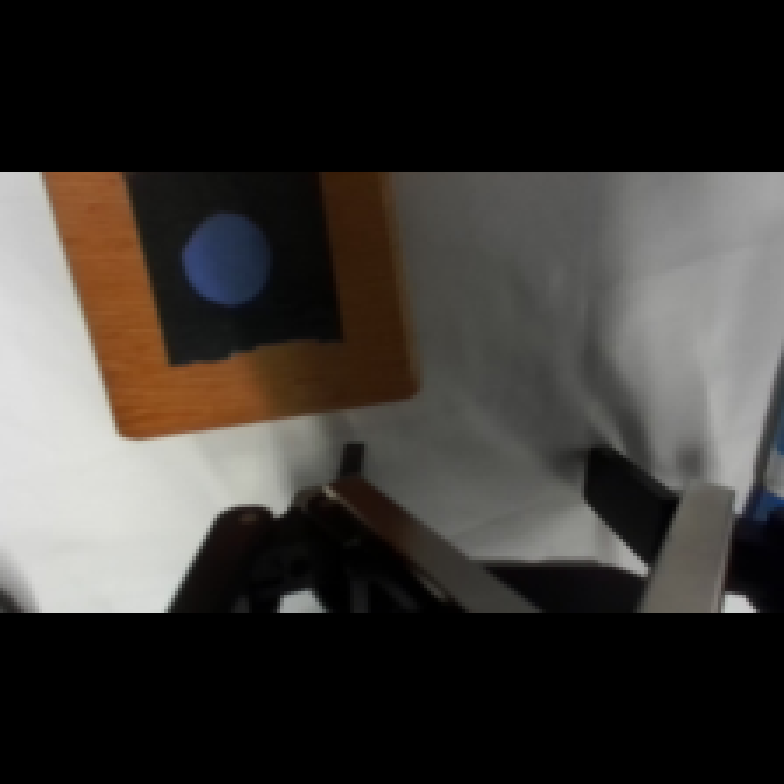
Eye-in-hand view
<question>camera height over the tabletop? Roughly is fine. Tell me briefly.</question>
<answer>The camera is 146 mm above the tabletop.</answer>
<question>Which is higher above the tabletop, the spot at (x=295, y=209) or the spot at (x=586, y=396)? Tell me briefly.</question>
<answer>Of the spot at (x=295, y=209) and the spot at (x=586, y=396), the spot at (x=295, y=209) is higher.</answer>
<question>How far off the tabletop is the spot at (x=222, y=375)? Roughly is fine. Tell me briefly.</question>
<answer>Relative to the tabletop, the height of the spot at (x=222, y=375) is 35 mm.</answer>
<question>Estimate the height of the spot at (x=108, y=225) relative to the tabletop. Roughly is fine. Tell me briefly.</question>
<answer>Measured up from the tabletop, the spot at (x=108, y=225) is at 37 mm.</answer>
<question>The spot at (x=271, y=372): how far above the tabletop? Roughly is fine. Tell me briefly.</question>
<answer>The spot at (x=271, y=372) is 36 mm above the tabletop.</answer>
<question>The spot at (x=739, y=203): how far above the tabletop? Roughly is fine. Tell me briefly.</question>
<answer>The spot at (x=739, y=203) is 0 mm above the tabletop.</answer>
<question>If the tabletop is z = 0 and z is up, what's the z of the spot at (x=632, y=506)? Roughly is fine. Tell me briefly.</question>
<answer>Relative to the tabletop, the height of the spot at (x=632, y=506) is 29 mm.</answer>
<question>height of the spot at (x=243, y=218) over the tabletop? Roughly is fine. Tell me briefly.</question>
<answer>Measured up from the tabletop, the spot at (x=243, y=218) is at 36 mm.</answer>
